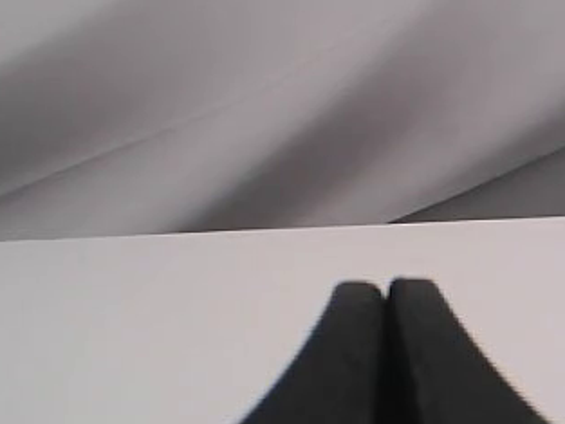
Question: Is pixel (x=564, y=423) less than 0.73 metres away from where the picture was taken? Answer yes or no.
Answer: Yes.

Question: Give the 3D distance separating pixel (x=44, y=8) and pixel (x=486, y=71).
Answer: Approx. 0.352 metres.

Question: Estimate how far from the lens pixel (x=560, y=138) is.
Answer: Approx. 0.703 metres.

Question: depth from camera for pixel (x=439, y=2)
Answer: Approx. 0.654 metres.

Question: Judging from the image, how far is pixel (x=177, y=336) from pixel (x=35, y=78)?
Answer: Approx. 0.338 metres.

Question: Does the gap between the lens and pixel (x=486, y=71) exceed 2 metres? Answer yes or no.
Answer: No.

Question: Please estimate how far pixel (x=560, y=138) lies from pixel (x=439, y=2).
Answer: Approx. 0.154 metres.

